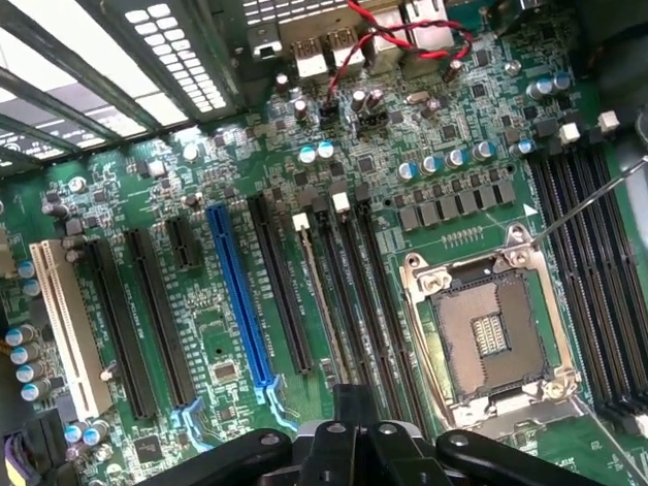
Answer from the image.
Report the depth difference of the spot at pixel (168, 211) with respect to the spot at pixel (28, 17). The gap is 10.1 cm.
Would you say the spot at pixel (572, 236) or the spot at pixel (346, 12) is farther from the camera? The spot at pixel (572, 236) is the more distant one.
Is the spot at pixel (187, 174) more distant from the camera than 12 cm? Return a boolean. True
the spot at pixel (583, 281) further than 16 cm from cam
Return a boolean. True
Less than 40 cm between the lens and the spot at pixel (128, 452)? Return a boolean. True
